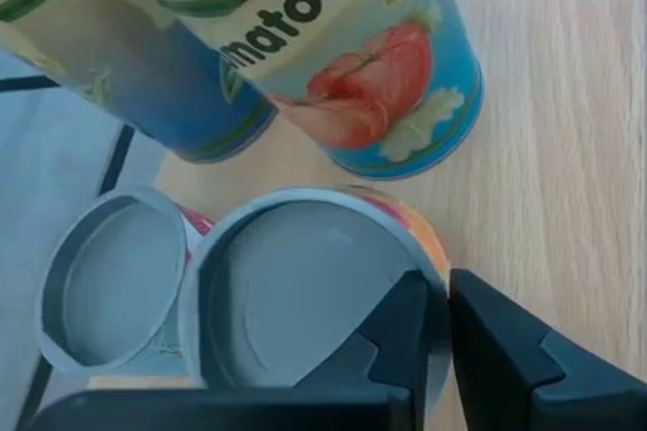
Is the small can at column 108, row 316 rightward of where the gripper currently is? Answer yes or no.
No.
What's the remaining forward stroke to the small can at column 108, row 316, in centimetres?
4.0 centimetres.
